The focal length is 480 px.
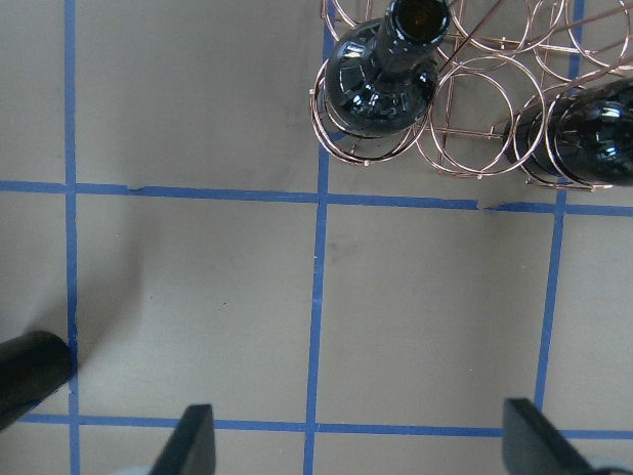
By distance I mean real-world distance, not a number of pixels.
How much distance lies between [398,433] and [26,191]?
1.468 ft

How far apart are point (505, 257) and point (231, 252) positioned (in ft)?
0.899

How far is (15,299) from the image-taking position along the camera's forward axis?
477mm

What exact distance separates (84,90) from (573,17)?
1.548 feet

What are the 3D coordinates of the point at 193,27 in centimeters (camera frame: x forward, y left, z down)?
(44.7, 11.6, -19.7)

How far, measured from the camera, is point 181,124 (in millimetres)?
458

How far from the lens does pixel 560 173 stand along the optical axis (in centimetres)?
35.9

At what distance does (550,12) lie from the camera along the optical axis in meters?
0.450

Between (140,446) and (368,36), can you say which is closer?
(368,36)

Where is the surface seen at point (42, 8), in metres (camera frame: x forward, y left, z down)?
(0.443, 0.256, -0.214)

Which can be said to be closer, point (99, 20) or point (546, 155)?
point (546, 155)

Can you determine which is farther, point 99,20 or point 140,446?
point 140,446

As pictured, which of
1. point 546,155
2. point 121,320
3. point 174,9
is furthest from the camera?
point 121,320

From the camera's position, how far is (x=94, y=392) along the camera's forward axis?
0.490 metres

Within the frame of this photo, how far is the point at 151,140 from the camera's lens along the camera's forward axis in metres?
0.459

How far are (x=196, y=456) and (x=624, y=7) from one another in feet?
1.749

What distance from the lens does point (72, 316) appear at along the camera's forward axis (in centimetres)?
48.0

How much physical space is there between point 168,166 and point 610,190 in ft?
1.435

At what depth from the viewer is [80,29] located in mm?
446

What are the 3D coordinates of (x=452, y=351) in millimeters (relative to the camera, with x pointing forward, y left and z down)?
(489, -140, 118)

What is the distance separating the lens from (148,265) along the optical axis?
0.474 metres

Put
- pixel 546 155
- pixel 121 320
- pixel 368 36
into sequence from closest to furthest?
pixel 368 36 < pixel 546 155 < pixel 121 320

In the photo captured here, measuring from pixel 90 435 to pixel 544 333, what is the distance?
1.581 feet
